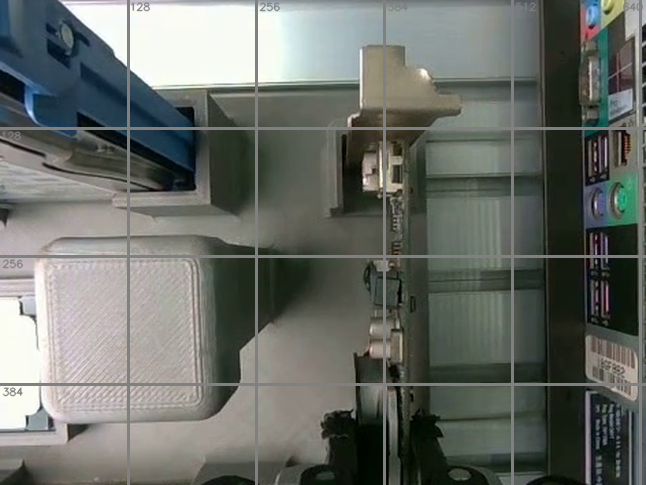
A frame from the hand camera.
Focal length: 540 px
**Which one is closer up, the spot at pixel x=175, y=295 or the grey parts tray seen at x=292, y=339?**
spot at pixel x=175, y=295

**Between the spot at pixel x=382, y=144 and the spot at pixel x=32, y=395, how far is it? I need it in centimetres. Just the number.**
17

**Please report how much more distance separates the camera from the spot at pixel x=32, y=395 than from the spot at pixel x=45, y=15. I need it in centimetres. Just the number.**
12

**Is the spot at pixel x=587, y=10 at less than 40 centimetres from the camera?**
Yes

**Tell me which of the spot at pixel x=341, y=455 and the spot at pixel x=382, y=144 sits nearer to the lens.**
spot at pixel x=341, y=455

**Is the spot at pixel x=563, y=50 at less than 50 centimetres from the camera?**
Yes

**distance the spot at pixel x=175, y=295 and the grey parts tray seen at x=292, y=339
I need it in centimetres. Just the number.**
14

